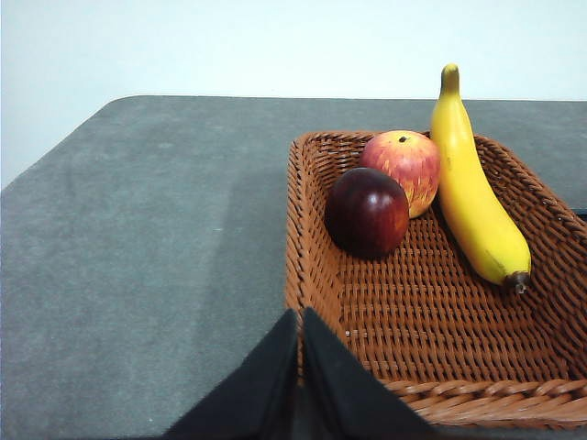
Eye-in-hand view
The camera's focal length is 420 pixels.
width (the dark red-purple fruit near column 368, row 208) ... 6.6 centimeters.
